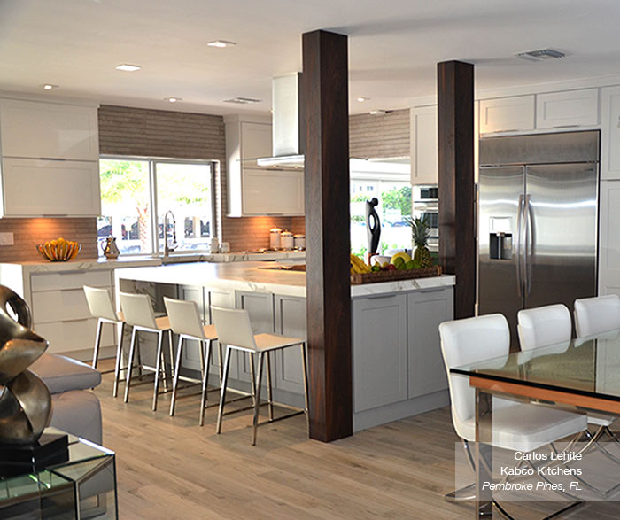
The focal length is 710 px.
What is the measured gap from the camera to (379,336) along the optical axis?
192 inches

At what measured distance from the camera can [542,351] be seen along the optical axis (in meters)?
3.30

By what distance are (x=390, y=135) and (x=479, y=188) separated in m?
1.76

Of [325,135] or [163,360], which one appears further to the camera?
[163,360]

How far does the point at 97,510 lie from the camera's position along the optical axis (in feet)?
8.08

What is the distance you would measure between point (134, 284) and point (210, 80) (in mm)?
1939

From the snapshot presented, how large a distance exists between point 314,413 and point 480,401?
72.1 inches

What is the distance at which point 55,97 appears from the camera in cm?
698

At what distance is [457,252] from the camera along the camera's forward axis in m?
5.49

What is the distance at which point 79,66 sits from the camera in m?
5.56

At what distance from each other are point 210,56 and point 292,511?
10.9 ft

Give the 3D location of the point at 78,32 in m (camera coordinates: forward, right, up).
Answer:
(4.47, -1.45, 1.43)

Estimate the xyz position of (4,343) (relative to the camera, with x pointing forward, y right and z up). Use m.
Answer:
(2.64, -1.13, -0.31)

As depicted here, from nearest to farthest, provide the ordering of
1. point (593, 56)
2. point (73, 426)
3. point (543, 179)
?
point (73, 426) → point (593, 56) → point (543, 179)

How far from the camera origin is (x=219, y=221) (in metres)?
8.91

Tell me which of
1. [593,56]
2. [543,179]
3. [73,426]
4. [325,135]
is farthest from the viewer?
[543,179]

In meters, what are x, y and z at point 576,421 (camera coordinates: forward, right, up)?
(3.28, 1.22, -0.74)

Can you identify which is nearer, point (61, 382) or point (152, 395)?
point (61, 382)

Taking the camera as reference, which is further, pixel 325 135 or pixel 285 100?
pixel 285 100

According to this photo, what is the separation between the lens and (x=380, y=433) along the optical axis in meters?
4.73

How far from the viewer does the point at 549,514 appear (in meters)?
3.40

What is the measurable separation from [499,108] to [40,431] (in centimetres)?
560

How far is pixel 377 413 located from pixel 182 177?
15.4ft
